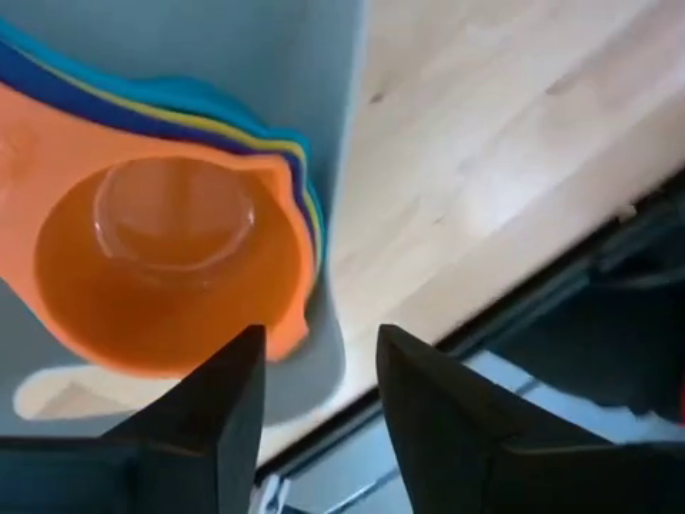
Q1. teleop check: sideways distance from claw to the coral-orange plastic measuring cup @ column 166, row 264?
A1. 2.1 inches to the left

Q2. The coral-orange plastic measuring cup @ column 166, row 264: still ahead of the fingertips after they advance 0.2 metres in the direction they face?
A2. no

